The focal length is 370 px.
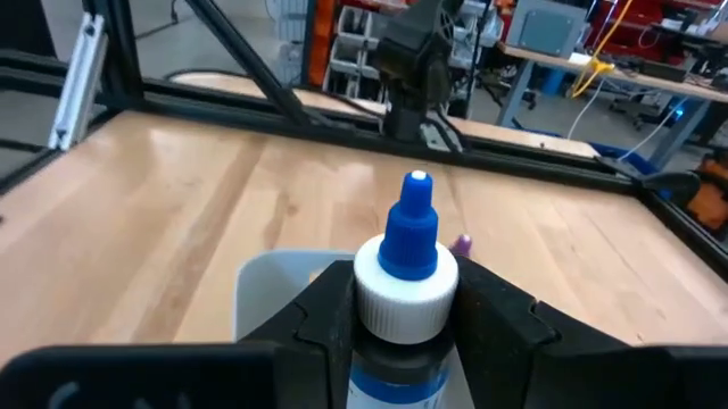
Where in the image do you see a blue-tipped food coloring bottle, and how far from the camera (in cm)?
(406, 256), 8.6 cm

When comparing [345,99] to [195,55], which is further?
[195,55]

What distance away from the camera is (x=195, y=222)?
12.83 inches

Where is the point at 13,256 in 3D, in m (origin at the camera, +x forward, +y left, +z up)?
(0.262, 0.254, -0.036)

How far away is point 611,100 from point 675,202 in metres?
4.320

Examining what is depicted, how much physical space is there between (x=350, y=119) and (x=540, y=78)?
12.390 ft

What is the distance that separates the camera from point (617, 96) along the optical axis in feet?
13.591

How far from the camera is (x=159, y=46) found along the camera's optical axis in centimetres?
277.8

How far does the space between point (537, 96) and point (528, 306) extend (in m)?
4.010

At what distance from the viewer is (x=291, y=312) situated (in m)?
0.069

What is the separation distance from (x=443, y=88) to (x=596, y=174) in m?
0.274

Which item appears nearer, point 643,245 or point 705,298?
point 705,298

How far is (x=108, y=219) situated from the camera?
1.011 ft

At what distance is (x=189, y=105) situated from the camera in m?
0.466

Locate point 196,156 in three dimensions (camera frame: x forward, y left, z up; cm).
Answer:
(41.0, 19.0, 5.6)

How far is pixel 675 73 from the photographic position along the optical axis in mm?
2052

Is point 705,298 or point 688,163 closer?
point 705,298

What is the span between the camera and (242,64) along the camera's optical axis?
0.432m
